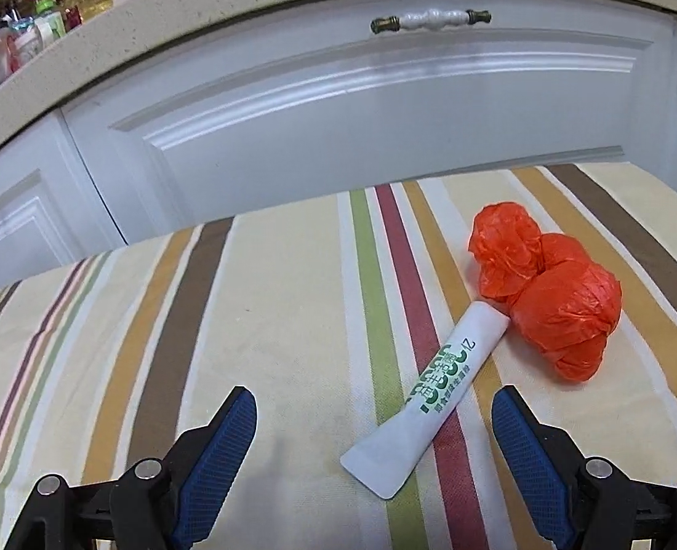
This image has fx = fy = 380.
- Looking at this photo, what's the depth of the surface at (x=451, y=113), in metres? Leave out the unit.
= 0.367
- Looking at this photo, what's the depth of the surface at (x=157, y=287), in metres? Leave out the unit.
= 0.252
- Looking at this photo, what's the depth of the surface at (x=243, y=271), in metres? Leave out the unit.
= 0.240
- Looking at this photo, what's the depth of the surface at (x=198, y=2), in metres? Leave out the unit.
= 0.253
